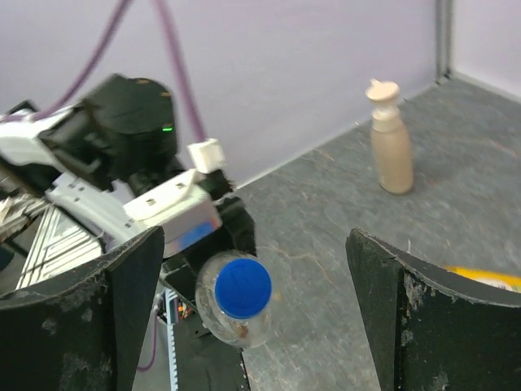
**If I put my fingers on the right side of the bottle near (389, 134), from the camera's view, are they between the bottle near (389, 134) and the cap near (242, 284)?
1: no
2: yes**
1

**If the photo is rotated 90 degrees clockwise, which ends up farther left: the cap near (242, 284) or the bottle near (389, 134)?
1: the bottle
2: the cap**
2

**Suppose the bottle near (389, 134) is dragged straight away from the cap near (242, 284). Which way does it move in the camera's view, left or right?
1: right
2: left**
1

**Reading the image from its top edge downward, does the cap near (242, 284) come after the bottle near (389, 134)?
1: yes
2: no**
1

